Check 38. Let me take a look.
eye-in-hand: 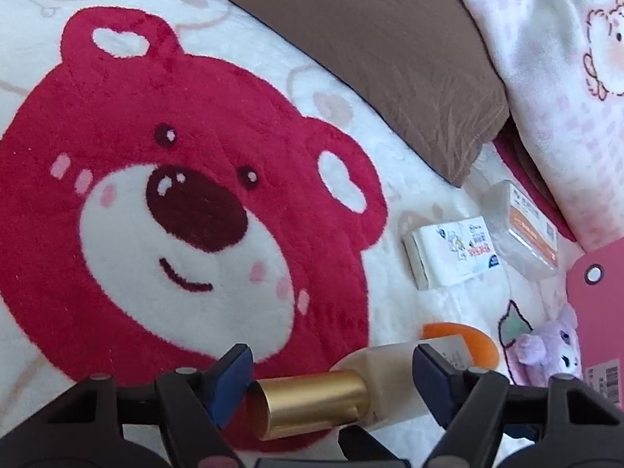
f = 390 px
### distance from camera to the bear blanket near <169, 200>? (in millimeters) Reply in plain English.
Somewhere near 178 millimeters.

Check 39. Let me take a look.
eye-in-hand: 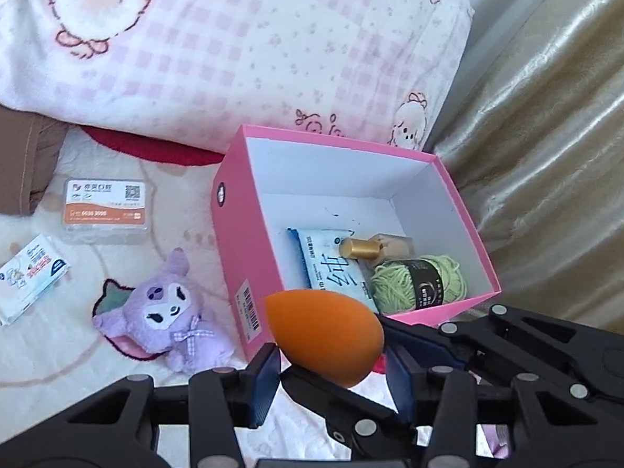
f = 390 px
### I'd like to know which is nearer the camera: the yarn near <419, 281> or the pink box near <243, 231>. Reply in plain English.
The pink box is closer to the camera.

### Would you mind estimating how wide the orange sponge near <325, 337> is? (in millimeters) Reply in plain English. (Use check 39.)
Roughly 34 millimeters.

